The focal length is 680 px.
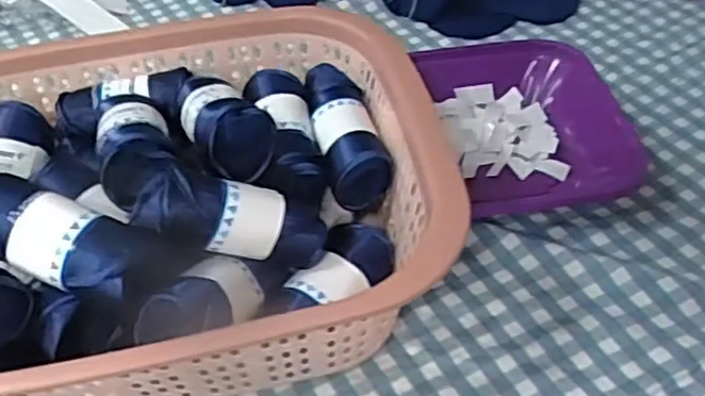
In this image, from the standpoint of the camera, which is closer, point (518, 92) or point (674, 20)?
point (518, 92)

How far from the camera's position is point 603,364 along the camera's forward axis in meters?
0.398

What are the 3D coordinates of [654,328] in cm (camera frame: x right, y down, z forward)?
(18.3, 7.9, 41.0)

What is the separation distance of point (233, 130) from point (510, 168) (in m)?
0.228

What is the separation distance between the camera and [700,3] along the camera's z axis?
64.7 centimetres

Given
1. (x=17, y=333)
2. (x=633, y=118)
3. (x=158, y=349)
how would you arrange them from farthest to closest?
(x=633, y=118) → (x=17, y=333) → (x=158, y=349)

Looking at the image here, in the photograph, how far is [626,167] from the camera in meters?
0.476

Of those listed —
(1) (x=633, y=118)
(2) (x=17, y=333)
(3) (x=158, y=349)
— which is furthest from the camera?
(1) (x=633, y=118)

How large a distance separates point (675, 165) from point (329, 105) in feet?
0.872

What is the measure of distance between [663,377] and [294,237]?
22.6 centimetres

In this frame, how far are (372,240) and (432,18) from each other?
0.316 m

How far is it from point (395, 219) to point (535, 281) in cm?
10.3

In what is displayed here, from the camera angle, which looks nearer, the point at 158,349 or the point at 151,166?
the point at 158,349

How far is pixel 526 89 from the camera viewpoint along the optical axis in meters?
0.554

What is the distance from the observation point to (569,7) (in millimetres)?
668

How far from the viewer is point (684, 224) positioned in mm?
467

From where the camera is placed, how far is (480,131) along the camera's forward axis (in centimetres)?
53.1

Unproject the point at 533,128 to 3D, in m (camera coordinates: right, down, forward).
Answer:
(0.142, -0.055, 0.532)

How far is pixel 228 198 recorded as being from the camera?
35.9cm

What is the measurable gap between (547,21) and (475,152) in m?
0.208

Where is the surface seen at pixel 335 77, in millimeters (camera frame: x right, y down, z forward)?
(-11, -82, 459)

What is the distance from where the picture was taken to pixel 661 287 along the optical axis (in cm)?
42.7

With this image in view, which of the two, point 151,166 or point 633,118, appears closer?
point 151,166
